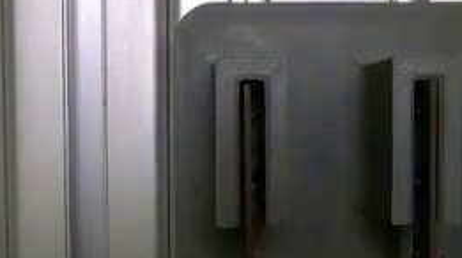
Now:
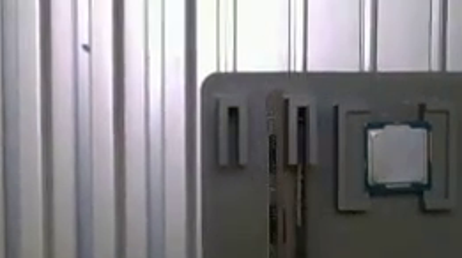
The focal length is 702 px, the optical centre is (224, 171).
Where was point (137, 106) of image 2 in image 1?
[32, 80]
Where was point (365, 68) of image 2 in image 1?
out of view
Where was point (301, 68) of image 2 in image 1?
out of view
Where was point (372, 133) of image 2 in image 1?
out of view
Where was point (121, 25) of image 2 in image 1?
out of view
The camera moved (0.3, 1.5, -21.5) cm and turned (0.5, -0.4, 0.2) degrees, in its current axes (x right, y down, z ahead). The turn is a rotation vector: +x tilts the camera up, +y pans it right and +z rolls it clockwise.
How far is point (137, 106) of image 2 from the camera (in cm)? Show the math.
Match in image 1: (32, 80)
Lens distortion: small
Corrected for the turn = (32, 80) rotated by (-0.5, 0.4, -0.2) degrees = (37, 87)
Disparity in x = 37 - 137 = -100 px
Pixels from centre = 37 - 224 = -187 px
Depth = (focal length × move right - pixels from centre × move ahead) / disparity = (702 × 0.3 - (-187) × (-21.5)) / (-100) = (210.6 - 4020.5) / (-100) = -3809.9 / (-100) = 38.1 cm
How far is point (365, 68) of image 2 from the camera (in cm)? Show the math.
Match in image 1: out of view, so can't triangulate
Depth ≈ 38.4 cm
